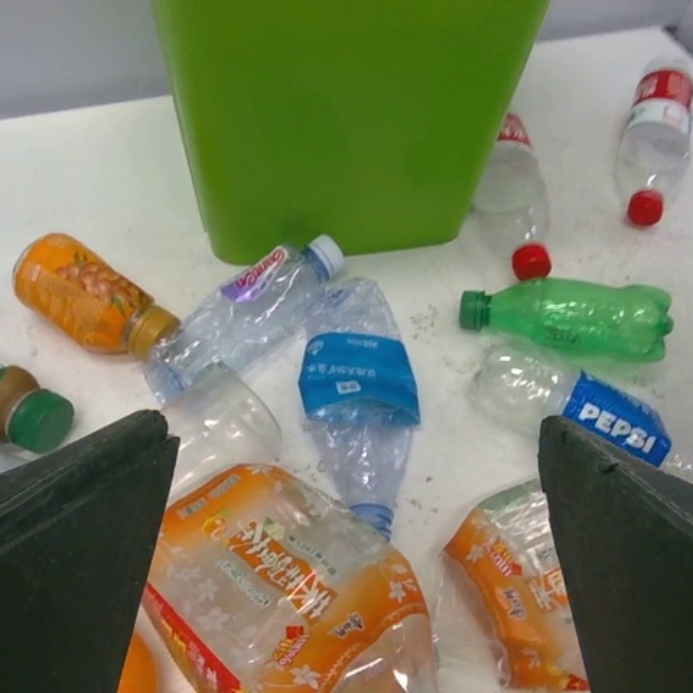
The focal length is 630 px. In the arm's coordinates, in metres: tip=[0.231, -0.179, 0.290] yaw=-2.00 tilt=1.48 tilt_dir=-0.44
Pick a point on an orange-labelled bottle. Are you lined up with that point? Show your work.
Orange-labelled bottle: pixel (98, 306)
Where the gripper would land if it went straight down: (320, 596)
Offset right in the picture ≈ -0.165 m
Offset up in the picture ≈ 0.199 m
Picture right, in the arm's axes = (cos(yaw), sin(yaw)) = (cos(-2.00), sin(-2.00)) = (-0.416, -0.909)
Picture up, in the arm's axes = (-sin(yaw), cos(yaw)) = (0.909, -0.416)
Move = offset right × picture right + offset up × picture up = -0.165 × (-0.416, -0.909) + 0.199 × (0.909, -0.416) = (0.250, 0.067) m
Goal = tip + move = (0.231, -0.179) + (0.250, 0.067) = (0.481, -0.112) m
Distance to move = √(0.250² + 0.067²) = 0.259 m
Lined up (within 0.02 m)? 0.259 ≥ 0.02, so no
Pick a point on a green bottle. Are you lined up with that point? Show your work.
Green bottle: pixel (586, 318)
Where the gripper would land if it went straight down: (320, 596)
Offset right in the picture ≈ 0.190 m
Offset up in the picture ≈ 0.221 m
Picture right, in the arm's axes = (cos(yaw), sin(yaw)) = (cos(-2.00), sin(-2.00)) = (-0.416, -0.909)
Picture up, in the arm's axes = (-sin(yaw), cos(yaw)) = (0.909, -0.416)
Move = offset right × picture right + offset up × picture up = 0.190 × (-0.416, -0.909) + 0.221 × (0.909, -0.416) = (0.122, -0.265) m
Goal = tip + move = (0.231, -0.179) + (0.122, -0.265) = (0.353, -0.444) m
Distance to move = √(0.122² + (-0.265)²) = 0.292 m
Lined up (within 0.02 m)? 0.292 ≥ 0.02, so no
